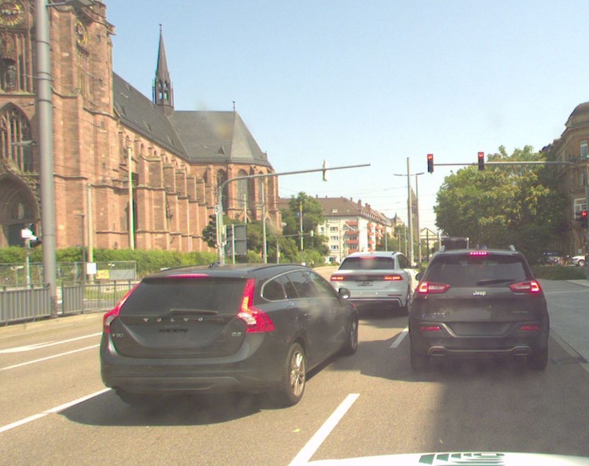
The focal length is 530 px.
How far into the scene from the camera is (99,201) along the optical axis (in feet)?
247

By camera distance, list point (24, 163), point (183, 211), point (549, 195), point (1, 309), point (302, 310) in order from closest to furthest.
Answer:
point (302, 310), point (1, 309), point (549, 195), point (24, 163), point (183, 211)

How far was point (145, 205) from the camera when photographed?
3059 inches

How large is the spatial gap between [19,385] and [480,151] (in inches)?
745

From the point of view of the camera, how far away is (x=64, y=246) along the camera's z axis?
68422 mm

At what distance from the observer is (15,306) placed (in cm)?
1527

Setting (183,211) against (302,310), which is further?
(183,211)

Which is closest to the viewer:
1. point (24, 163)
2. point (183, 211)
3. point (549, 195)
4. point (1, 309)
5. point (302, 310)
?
point (302, 310)

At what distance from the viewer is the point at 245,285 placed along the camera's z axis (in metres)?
5.44

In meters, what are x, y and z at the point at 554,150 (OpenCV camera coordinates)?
(36.26, -11.68, 67.56)

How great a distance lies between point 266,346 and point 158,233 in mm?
74599

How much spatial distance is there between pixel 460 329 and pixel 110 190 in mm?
74552

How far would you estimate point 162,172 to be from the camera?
83581 millimetres

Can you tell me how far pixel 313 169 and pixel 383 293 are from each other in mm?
12654

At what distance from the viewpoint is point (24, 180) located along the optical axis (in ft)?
224

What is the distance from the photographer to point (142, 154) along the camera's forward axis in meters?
88.0

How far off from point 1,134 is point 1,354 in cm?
6510

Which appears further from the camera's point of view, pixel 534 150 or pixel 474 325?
pixel 534 150

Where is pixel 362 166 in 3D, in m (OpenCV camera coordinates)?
(3.21, -2.91, 23.70)

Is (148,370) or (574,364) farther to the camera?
(574,364)

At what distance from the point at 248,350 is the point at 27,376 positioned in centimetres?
504

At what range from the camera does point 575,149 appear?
55.5 m

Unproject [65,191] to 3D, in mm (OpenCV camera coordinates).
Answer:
(-23368, -4341, 68483)
